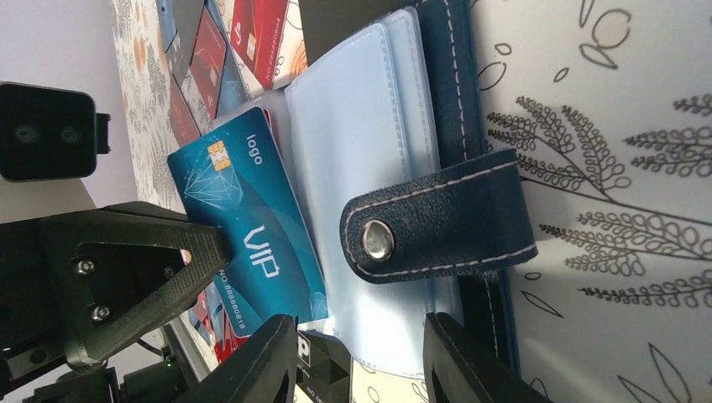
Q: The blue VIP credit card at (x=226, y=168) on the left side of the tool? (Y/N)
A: Y
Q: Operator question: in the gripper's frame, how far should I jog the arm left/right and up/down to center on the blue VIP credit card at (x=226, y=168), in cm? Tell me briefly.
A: It's 5.7 cm to the left and 2.3 cm up.
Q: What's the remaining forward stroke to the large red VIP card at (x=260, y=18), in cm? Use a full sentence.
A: The along-axis distance from the fingertips to the large red VIP card at (x=260, y=18) works out to 10.7 cm.
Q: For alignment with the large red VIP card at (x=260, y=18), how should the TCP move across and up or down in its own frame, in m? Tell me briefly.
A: You'd move 0.048 m to the left and 0.078 m up.
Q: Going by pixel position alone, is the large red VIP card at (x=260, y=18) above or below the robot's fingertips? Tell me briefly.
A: In the frame, the large red VIP card at (x=260, y=18) is above the robot's fingertips.
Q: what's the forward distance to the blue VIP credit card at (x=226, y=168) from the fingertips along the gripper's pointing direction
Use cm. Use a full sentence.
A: Along the gripper's pointing direction, the blue VIP credit card at (x=226, y=168) lies ahead of the fingertips by 6.4 cm.
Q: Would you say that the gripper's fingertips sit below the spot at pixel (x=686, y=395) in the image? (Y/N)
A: N.
